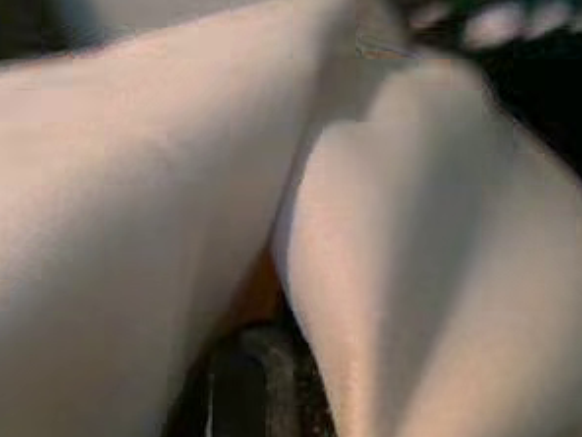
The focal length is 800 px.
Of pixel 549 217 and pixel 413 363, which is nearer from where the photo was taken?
pixel 413 363

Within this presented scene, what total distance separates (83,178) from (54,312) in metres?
0.016

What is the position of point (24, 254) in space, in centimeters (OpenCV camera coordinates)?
(-2.2, 0.3, 6.5)

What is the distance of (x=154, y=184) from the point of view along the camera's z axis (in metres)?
0.079

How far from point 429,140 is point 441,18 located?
0.594 m

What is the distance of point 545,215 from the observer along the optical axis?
0.313 ft

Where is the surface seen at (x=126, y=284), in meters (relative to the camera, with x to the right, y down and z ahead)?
(-0.015, 0.006, 0.071)

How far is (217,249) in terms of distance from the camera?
82 millimetres

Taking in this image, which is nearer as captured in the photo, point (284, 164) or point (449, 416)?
point (449, 416)

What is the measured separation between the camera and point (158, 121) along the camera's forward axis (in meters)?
0.088

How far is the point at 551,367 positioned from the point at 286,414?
25 mm

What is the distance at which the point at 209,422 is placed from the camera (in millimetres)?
68

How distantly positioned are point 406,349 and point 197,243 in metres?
0.024

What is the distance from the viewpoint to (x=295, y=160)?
9.3cm

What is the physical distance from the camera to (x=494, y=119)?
11.2 centimetres

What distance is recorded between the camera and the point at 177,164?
82mm

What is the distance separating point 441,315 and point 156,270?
0.090 feet

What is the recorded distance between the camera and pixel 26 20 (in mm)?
833

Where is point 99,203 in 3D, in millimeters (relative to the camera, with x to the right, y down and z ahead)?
(-18, -1, 73)
